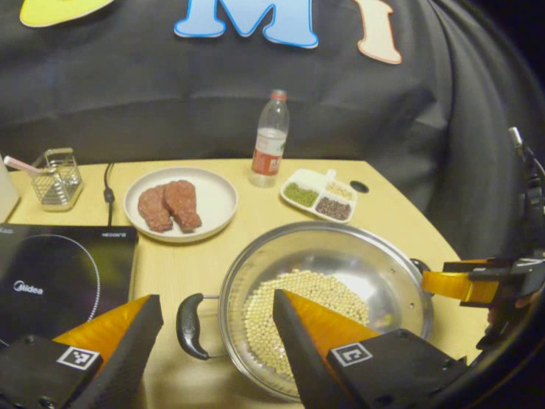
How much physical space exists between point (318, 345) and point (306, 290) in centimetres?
22.4

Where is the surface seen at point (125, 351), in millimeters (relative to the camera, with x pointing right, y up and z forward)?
(-58, -76, 69)

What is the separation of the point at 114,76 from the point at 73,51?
127 mm

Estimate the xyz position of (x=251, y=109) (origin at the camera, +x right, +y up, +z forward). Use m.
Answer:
(-0.039, 0.255, 0.519)

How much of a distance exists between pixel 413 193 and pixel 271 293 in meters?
0.92

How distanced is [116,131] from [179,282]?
0.42 metres

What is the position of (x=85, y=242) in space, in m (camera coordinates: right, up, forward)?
(-0.243, -0.063, 0.236)

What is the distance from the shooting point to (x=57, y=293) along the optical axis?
0.535ft

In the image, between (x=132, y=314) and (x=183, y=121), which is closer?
(x=132, y=314)

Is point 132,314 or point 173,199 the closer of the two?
point 132,314

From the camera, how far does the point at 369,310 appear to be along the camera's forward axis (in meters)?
0.29

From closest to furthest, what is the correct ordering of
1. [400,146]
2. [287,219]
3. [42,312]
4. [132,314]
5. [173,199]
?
[132,314]
[42,312]
[173,199]
[287,219]
[400,146]

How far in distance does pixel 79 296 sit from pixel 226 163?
472 mm

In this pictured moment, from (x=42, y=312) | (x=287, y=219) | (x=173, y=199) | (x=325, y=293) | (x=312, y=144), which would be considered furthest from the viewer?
(x=312, y=144)

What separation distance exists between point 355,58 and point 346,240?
1.759ft

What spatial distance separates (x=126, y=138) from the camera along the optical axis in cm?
45.7

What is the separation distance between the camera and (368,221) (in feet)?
1.56

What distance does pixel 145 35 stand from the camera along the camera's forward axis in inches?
11.89

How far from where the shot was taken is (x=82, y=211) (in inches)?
13.28

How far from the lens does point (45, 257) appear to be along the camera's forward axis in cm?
19.1

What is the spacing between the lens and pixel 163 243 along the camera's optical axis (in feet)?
1.10

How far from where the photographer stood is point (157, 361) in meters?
0.19
